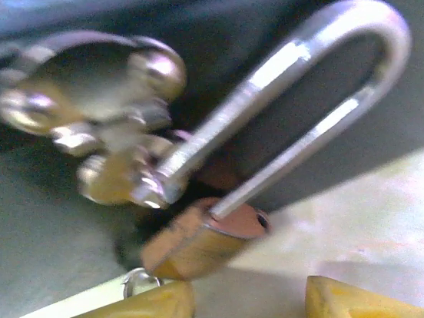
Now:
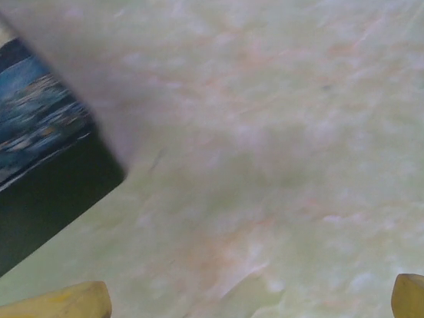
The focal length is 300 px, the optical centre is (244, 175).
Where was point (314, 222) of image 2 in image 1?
out of view
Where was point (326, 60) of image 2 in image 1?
out of view
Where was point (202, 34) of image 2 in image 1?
out of view
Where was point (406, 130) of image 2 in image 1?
out of view
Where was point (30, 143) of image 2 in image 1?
out of view
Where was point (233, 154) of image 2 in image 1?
out of view
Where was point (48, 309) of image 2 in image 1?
on the gripper
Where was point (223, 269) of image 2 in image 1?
out of view
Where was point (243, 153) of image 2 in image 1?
out of view
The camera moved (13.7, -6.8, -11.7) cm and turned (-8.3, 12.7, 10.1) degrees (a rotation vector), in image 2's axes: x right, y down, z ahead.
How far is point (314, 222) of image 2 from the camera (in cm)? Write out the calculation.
Same point in image 1: out of view, so can't triangulate
Depth ≈ 26.0 cm
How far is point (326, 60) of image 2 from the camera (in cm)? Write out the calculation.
Same point in image 1: out of view, so can't triangulate
Depth ≈ 33.5 cm
